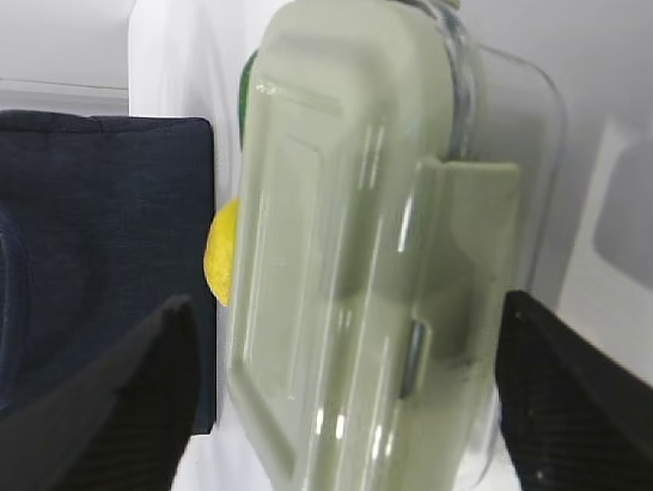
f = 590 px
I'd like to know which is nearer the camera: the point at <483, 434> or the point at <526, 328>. Pretty sure it's the point at <526, 328>.
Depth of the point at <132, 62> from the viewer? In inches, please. It's roughly 30.5in from the lens.
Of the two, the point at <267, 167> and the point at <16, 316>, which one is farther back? The point at <16, 316>, it's more distant.
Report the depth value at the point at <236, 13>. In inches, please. Approximately 14.7in.
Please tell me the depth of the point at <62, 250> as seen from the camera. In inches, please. Approximately 14.5in.
